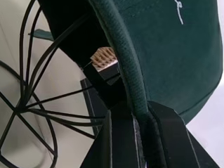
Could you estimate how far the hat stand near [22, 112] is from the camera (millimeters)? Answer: 281
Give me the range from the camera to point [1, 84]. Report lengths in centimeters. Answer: 27.2
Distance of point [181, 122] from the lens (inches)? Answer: 3.0
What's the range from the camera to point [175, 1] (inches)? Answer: 6.6
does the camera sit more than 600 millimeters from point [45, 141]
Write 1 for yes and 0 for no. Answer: 0
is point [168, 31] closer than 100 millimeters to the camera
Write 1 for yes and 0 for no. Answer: 0
